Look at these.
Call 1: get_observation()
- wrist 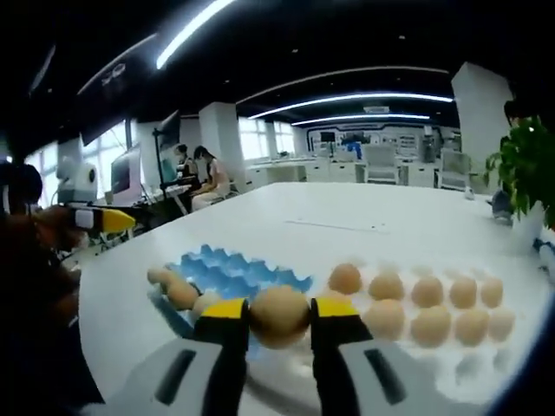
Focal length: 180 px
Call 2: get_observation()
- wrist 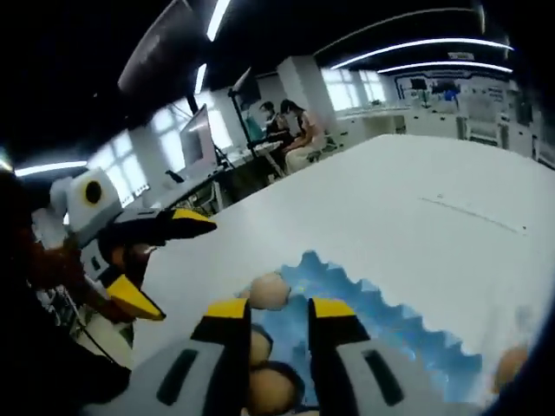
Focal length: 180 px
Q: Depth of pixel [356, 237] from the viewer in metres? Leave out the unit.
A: 0.246
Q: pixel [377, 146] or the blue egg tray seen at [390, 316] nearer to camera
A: blue egg tray seen at [390, 316]
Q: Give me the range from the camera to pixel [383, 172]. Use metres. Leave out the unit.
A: 0.408
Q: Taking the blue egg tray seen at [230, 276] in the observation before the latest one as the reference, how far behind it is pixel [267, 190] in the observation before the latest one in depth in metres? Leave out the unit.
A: 0.786
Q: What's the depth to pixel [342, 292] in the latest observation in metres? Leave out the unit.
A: 0.156
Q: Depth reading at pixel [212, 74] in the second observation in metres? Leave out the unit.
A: 2.944
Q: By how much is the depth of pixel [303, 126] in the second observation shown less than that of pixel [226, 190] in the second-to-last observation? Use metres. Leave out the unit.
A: 0.352
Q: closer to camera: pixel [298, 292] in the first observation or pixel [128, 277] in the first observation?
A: pixel [298, 292] in the first observation
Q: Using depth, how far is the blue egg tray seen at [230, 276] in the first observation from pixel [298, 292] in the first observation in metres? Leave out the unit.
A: 0.140
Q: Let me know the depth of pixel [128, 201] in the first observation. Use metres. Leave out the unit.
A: 0.583
